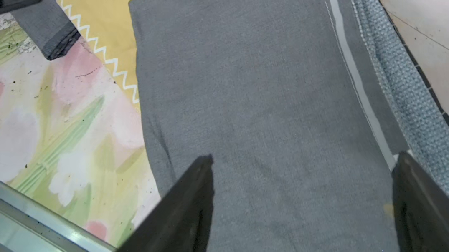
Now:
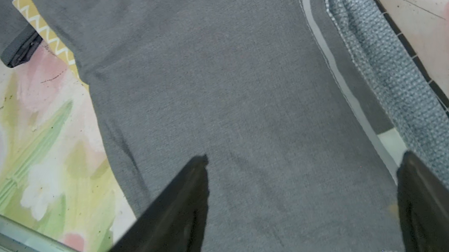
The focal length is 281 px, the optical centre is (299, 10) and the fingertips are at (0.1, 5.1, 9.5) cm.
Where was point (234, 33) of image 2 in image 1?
[266, 50]
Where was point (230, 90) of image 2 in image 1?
[257, 102]
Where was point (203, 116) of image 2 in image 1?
[232, 122]
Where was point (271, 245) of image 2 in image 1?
[286, 249]
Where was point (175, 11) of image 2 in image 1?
[219, 24]
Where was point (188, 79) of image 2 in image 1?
[222, 88]
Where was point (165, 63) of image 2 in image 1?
[203, 70]
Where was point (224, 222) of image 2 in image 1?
[245, 222]
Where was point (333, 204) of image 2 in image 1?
[345, 217]
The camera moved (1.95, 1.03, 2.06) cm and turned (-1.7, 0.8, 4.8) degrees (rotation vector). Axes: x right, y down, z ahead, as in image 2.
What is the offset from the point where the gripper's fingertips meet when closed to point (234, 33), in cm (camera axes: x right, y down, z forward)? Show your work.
In image 1: (266, 50)
Lens distortion: small
Without the rotation = (266, 50) rotated by (1.7, -0.8, -4.8) degrees = (265, 44)
Shift in x = 265 - 234 = 31 px
Pixels from centre = 265 - 299 = -34 px
Depth = (focal length * move right - pixels from centre * move ahead) / shift = (281 * 1.95 - (-34) * 2.06) / 31 = (547.95 - (-70.04)) / 31 = 617.99 / 31 = 19.9 cm
Right of the camera = (x - centre x) * depth / focal length = (234 - 299) * 19.9 / 281 = -4.6 cm
Down from the camera = (y - centre y) * depth / focal length = (33 - 10) * 19.9 / 281 = 1.6 cm
From the fingertips = (right, down, depth) - fingertips = (-4.6, 1.6, 19.9) - (0.1, 5.1, 9.5) = (-4.7, -3.5, 10.4) cm
Is that point where the fingertips would close? no
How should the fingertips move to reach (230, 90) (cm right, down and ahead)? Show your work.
In image 1: (257, 102)
Lens distortion: small
Without the rotation = (257, 102) rotated by (1.7, -0.8, -4.8) degrees = (261, 96)
Shift in x = 261 - 230 = 31 px
Pixels from centre = 261 - 299 = -38 px
Depth = (focal length * move right - pixels from centre * move ahead) / shift = (281 * 1.95 - (-38) * 2.06) / 31 = (547.95 - (-78.28)) / 31 = 626.23 / 31 = 20.2 cm
Right of the camera: about -5.0 cm
Down from the camera: about 5.3 cm
From the fingertips = (right, down, depth) - fingertips = (-5.0, 5.3, 20.2) - (0.1, 5.1, 9.5) = (-5.1, 0.2, 10.7) cm
Is that point where the fingertips would close? no
